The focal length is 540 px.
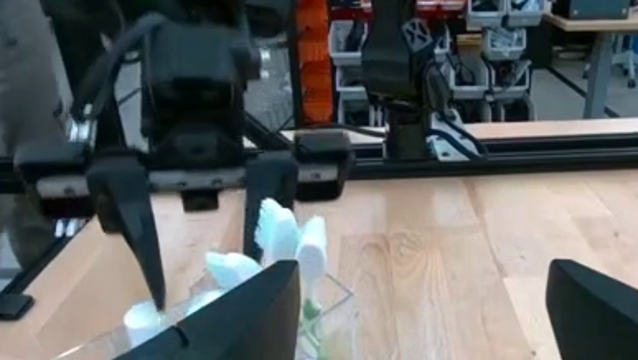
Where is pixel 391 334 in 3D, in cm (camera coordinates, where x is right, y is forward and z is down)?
(5.5, 38.9, 11.5)

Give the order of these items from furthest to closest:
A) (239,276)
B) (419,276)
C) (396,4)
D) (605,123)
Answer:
(605,123), (396,4), (419,276), (239,276)

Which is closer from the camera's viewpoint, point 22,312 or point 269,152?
point 269,152

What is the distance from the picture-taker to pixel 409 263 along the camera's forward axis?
1.543 ft

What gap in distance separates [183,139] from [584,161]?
1.644 ft

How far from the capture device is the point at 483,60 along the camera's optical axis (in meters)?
2.169

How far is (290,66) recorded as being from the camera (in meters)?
2.654

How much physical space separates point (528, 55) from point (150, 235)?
2.119m

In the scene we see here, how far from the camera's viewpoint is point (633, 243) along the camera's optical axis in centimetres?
46.6

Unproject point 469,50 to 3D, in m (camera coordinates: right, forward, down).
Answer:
(0.647, 2.226, -0.555)

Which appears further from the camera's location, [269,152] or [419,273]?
[419,273]

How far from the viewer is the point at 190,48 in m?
0.281

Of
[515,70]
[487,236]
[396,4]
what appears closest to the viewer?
[487,236]

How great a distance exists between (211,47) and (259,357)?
23.0cm

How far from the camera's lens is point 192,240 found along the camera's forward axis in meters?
0.544

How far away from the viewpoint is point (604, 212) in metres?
0.520

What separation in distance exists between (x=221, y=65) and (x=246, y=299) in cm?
21.5

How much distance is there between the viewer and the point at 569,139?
0.655m

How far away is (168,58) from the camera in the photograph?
27.9cm

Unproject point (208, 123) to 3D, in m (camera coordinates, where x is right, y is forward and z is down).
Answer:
(-0.062, 0.311, -0.032)

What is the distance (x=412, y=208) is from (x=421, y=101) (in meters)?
0.134

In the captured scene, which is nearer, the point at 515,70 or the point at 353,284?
the point at 353,284

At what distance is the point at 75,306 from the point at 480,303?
0.335m
